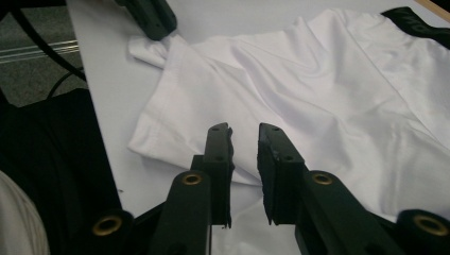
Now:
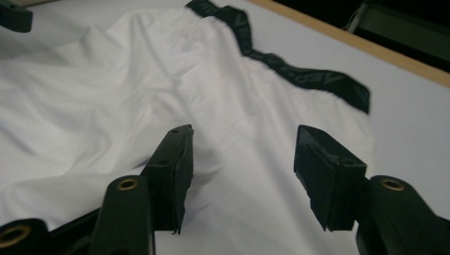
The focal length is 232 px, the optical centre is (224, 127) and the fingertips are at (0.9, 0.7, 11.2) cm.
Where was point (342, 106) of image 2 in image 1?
out of view
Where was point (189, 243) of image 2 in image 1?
out of view
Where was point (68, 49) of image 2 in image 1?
[278, 37]
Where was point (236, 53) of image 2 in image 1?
out of view
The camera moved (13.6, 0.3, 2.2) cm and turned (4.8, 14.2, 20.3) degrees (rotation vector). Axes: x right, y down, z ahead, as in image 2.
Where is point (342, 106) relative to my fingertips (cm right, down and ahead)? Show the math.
Match in image 1: out of view, so can't triangulate
Estimated depth ≈ 24.2 cm
Right of the camera = (x - centre x) × depth / focal length = (342 - 224) × 24.2 / 232 = 12.3 cm
Down from the camera = (y - centre y) × depth / focal length = (106 - 127) × 24.2 / 232 = -2.2 cm
Offset = (right, down, depth) - fingertips = (12.3, -2.2, 24.2) - (0.9, 0.7, 11.2) = (11.4, -2.9, 13.0) cm
Is that point where the fingertips would close? no
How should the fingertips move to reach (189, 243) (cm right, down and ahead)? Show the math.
Match in image 1: out of view, so can't triangulate
Estimated depth ≈ 14.3 cm
Right of the camera = (x - centre x) × depth / focal length = (189 - 224) × 14.3 / 232 = -2.2 cm
Down from the camera = (y - centre y) × depth / focal length = (243 - 127) × 14.3 / 232 = 7.2 cm
Offset = (right, down, depth) - fingertips = (-2.2, 7.2, 14.3) - (0.9, 0.7, 11.2) = (-3.1, 6.5, 3.1) cm
Is that point where the fingertips would close? no
